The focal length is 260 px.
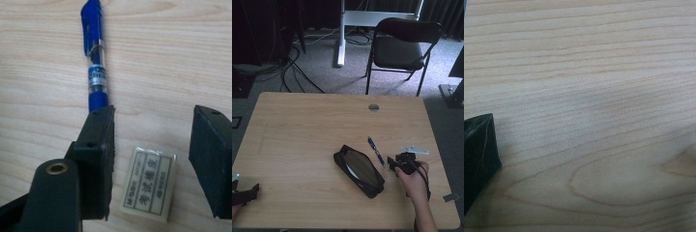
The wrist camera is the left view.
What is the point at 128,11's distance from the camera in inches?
7.68

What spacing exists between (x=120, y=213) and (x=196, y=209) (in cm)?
3.7

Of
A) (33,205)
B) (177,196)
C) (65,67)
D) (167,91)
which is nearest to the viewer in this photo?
(33,205)

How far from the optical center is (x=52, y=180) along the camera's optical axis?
2.64 inches

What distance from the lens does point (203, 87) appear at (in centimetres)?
15.1

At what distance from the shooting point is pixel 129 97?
0.518 ft

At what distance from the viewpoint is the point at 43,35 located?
19.9 cm

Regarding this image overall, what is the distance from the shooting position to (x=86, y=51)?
0.18m

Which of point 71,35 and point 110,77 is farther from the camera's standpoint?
point 71,35

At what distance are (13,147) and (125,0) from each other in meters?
0.14

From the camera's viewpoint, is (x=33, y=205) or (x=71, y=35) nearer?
(x=33, y=205)

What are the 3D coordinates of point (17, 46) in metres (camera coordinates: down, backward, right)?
(-0.053, -0.199, -0.076)

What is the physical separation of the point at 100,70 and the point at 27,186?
0.263 feet

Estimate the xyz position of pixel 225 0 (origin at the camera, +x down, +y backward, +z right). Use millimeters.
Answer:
(-84, -182, 80)

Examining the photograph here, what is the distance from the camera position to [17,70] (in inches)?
7.36

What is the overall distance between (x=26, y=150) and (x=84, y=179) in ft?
0.29

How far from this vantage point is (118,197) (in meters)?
0.13

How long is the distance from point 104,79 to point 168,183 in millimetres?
74

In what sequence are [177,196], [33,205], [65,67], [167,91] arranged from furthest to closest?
1. [65,67]
2. [167,91]
3. [177,196]
4. [33,205]

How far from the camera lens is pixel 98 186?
78mm

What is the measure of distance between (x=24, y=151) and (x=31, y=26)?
10.8 centimetres

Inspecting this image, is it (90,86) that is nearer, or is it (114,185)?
(114,185)

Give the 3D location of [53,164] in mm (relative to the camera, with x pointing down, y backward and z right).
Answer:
(14, -74, -18)
